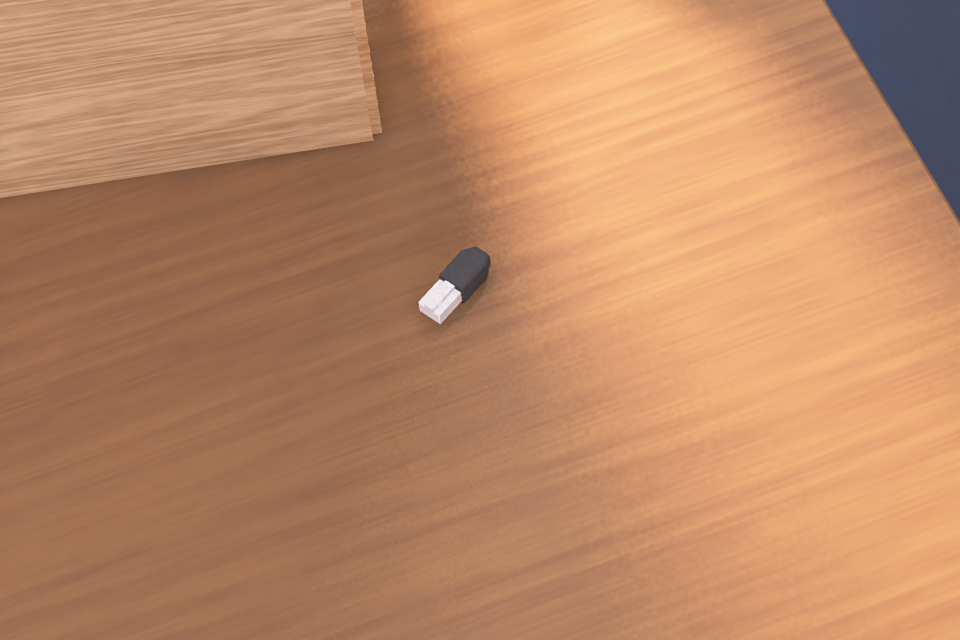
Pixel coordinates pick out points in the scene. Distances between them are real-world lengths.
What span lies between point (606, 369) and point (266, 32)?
0.202 meters

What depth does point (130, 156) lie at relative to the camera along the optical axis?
3.186 ft

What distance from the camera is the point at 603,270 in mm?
946

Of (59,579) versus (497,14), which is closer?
(59,579)

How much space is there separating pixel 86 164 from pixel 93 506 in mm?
164

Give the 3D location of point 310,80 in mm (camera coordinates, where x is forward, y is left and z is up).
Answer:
(944, 74, 104)

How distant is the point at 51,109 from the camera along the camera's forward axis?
935 mm

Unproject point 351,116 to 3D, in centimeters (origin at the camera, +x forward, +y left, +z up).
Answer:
(97.0, 5.7, 9.1)

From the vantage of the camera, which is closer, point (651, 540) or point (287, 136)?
point (651, 540)

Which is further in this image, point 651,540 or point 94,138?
point 94,138

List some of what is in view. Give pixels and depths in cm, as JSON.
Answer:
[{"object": "plug", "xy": [456, 283], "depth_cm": 93.0}]

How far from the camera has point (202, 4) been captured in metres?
0.892

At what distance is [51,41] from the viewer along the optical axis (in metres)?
0.898

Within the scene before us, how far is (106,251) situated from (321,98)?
118 mm

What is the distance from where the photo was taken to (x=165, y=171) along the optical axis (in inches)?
38.74

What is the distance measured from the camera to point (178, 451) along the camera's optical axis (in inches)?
35.88

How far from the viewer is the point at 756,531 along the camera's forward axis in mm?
877

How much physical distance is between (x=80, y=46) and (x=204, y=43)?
51 millimetres
